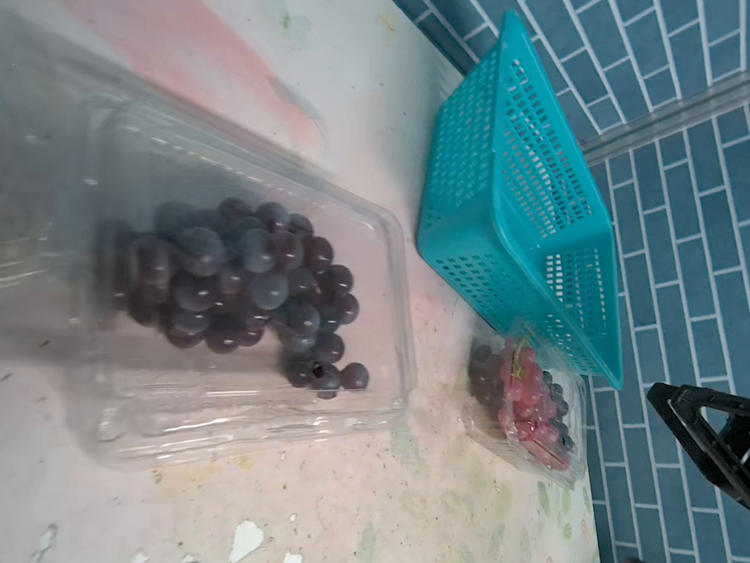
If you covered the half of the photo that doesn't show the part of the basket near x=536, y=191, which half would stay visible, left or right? right
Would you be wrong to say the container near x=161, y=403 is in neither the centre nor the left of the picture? yes
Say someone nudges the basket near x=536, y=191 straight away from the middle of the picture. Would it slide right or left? right
